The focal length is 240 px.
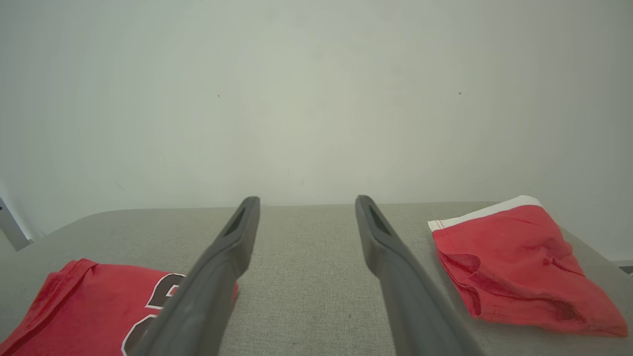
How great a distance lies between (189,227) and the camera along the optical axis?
46.8 cm

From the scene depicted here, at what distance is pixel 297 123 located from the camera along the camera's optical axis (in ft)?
1.925

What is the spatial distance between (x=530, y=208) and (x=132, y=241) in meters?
0.620

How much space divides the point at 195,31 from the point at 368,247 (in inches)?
25.92

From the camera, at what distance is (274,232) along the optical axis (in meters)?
0.421

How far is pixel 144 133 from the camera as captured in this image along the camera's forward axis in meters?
0.646

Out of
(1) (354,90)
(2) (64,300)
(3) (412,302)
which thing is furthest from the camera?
(1) (354,90)

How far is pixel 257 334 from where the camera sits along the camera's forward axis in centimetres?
24.4

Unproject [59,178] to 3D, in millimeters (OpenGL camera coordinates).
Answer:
(-814, 49, -739)

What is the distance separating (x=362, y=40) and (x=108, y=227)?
2.222ft

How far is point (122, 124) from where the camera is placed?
2.112 feet

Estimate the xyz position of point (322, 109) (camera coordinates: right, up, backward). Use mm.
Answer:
(14, 200, -568)

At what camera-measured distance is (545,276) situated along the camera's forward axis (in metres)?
0.230

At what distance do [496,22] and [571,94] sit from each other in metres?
0.225

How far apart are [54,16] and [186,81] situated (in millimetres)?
370

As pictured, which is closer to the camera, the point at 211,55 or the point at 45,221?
the point at 211,55

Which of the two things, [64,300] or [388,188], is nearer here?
[64,300]

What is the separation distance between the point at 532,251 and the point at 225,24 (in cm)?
66.8

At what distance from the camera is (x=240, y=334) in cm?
24.6

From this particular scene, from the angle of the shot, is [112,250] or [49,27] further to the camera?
[49,27]

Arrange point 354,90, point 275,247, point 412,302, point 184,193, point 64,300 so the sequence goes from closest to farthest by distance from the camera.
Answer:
point 412,302 < point 64,300 < point 275,247 < point 354,90 < point 184,193

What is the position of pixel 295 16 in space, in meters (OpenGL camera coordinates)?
(-0.042, 0.374, -0.506)

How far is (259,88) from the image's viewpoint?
569 mm
